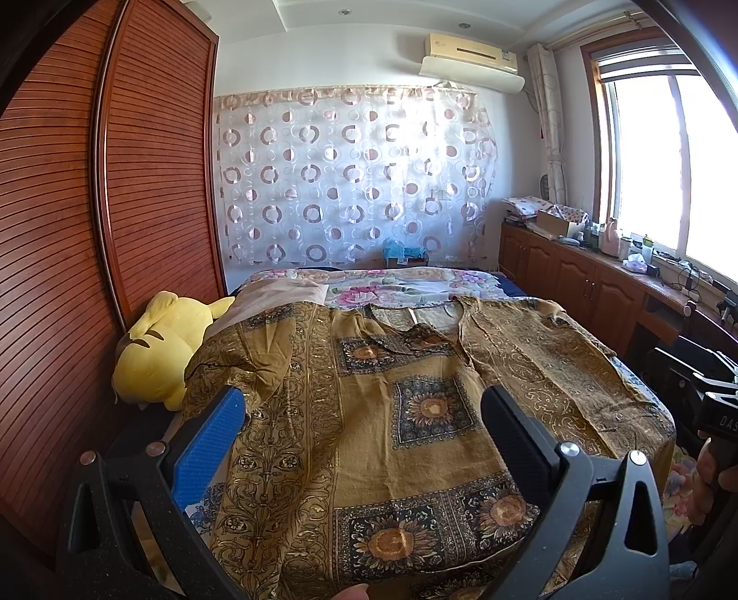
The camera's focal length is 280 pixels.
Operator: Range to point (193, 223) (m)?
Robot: 0.958
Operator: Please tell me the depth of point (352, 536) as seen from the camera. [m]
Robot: 0.153
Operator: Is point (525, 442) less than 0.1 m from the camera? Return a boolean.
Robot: true
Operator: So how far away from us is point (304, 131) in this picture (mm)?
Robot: 1714
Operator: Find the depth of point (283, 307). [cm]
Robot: 42.8
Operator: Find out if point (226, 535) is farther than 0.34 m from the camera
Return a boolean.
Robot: false
